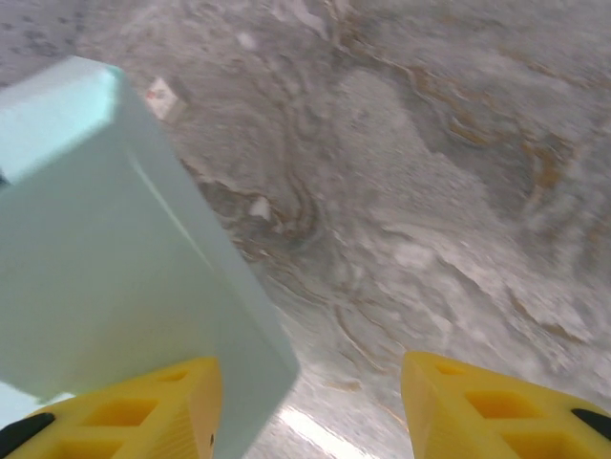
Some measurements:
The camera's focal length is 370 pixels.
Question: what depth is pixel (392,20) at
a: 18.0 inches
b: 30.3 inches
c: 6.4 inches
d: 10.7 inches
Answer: d

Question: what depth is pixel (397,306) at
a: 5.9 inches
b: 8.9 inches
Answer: b

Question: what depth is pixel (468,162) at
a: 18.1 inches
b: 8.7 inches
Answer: b

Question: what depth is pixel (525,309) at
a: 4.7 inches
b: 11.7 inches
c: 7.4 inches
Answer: c

